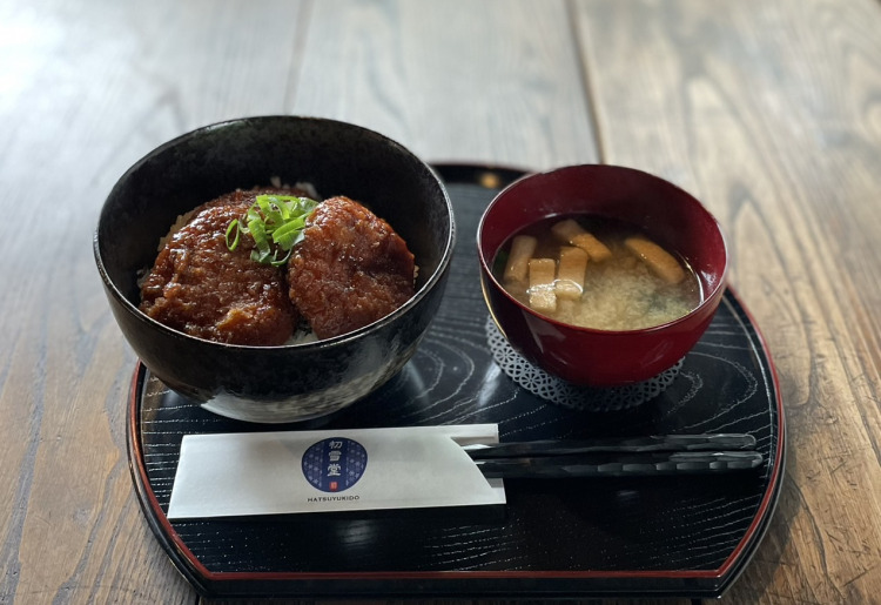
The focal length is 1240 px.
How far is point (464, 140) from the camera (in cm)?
74.8
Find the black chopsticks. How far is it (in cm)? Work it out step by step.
Pixel: (618, 457)
Endpoints: (475, 459), (761, 455)
Apparent span = √((761 − 475)² + (459 − 455)²) = 286 px
True span ≈ 12.1 cm
Depth = focal length × true span ÷ apparent span = 1240 × 12.1 ÷ 286 = 52.5 cm
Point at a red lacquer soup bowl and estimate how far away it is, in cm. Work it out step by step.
Pixel: (613, 204)
Endpoints: (477, 230), (717, 306)
Apparent span = √((717 − 477)² + (306 − 230)²) = 252 px
True span ≈ 11.4 cm
Depth = focal length × true span ÷ apparent span = 1240 × 11.4 ÷ 252 = 56.1 cm
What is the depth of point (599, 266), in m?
0.579
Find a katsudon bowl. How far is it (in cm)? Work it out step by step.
Pixel: (248, 169)
Endpoints: (103, 279), (452, 240)
Apparent span = √((452 − 103)² + (279 − 240)²) = 351 px
True span ≈ 15.5 cm
Depth = focal length × true span ÷ apparent span = 1240 × 15.5 ÷ 351 = 54.8 cm
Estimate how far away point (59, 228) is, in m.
0.666
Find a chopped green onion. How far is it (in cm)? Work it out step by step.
Pixel: (273, 227)
Endpoints: (230, 249), (314, 200)
Apparent span = √((314 − 230)² + (249 − 200)²) = 97 px
True span ≈ 4.1 cm
Depth = focal length × true span ÷ apparent span = 1240 × 4.1 ÷ 97 = 52.4 cm
